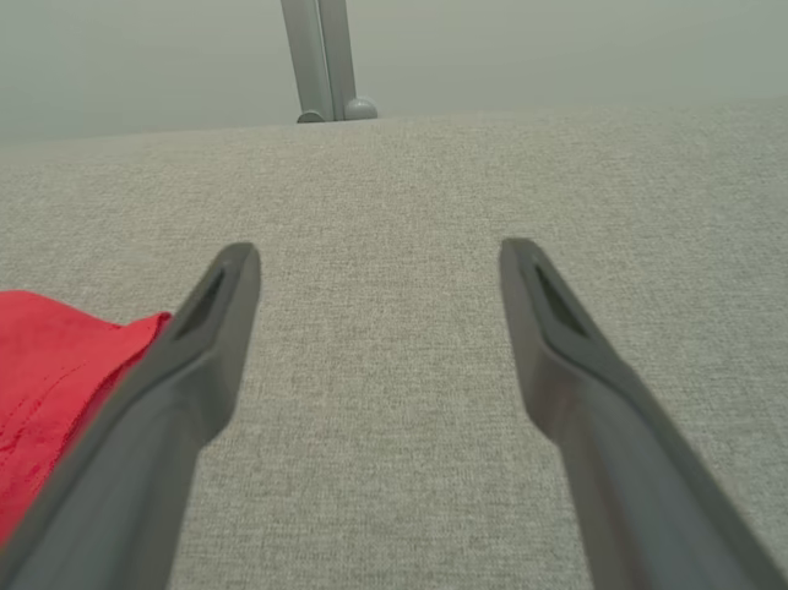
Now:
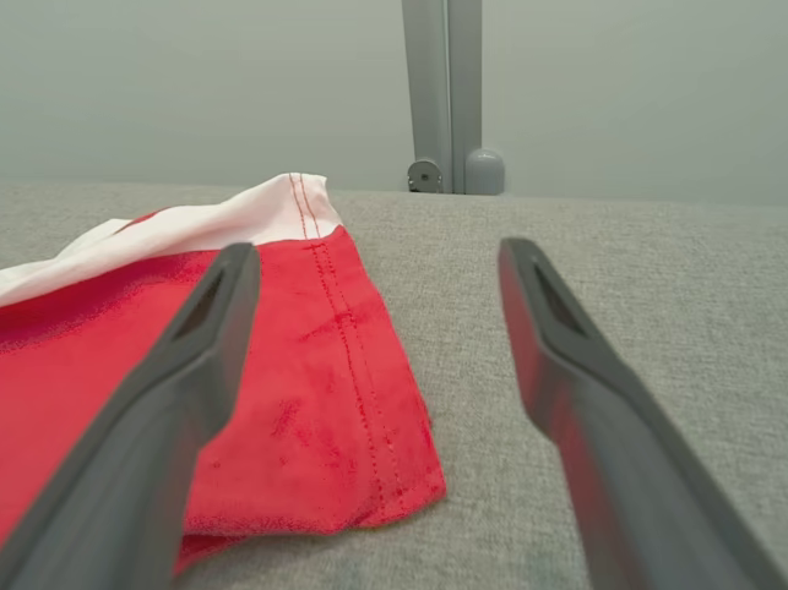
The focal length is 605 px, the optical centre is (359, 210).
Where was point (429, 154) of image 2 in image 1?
[313, 105]
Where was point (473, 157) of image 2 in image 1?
[351, 106]
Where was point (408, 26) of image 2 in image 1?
out of view
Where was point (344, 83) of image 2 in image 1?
[234, 47]
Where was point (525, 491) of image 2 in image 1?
[378, 248]
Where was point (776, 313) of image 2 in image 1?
[526, 152]
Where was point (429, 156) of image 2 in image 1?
[314, 106]
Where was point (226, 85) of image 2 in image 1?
[127, 56]
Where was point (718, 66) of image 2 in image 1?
[526, 11]
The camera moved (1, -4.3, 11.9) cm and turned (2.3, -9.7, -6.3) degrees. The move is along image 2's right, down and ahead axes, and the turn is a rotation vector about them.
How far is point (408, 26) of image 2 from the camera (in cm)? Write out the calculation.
Match in image 1: out of view, so can't triangulate
Depth by eye ≈ 55.9 cm
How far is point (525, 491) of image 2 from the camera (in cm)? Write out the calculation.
Match in image 1: (378, 248)
Lens distortion: small
Without the rotation = (378, 248) rotated by (-2.3, 9.7, 6.3) degrees = (476, 281)
Shift in y = 281 − 491 = -210 px
Pixels from centre = 281 − 210 = 71 px
Depth = (focal length × move down − pixels from centre × move ahead) / shift = (605 × (-4.3) − 71 × 11.9) / (-210) = (-2601.5 − 844.9) / (-210) = -3446.4 / (-210) = 16.4 cm
